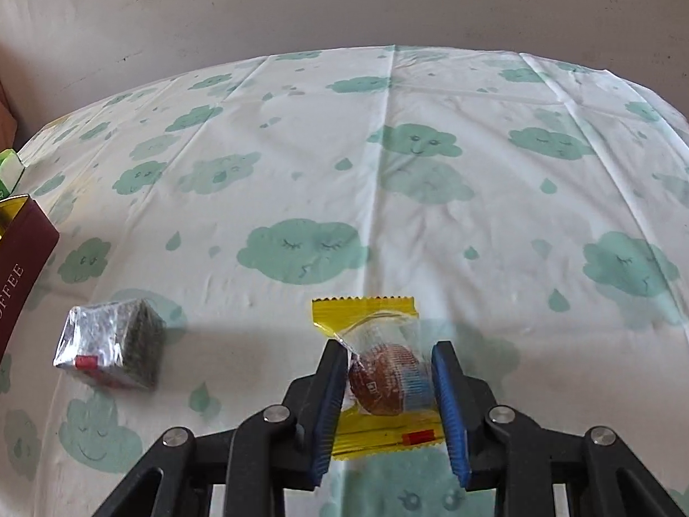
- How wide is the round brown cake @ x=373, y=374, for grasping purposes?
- I'd estimate 1.8cm.
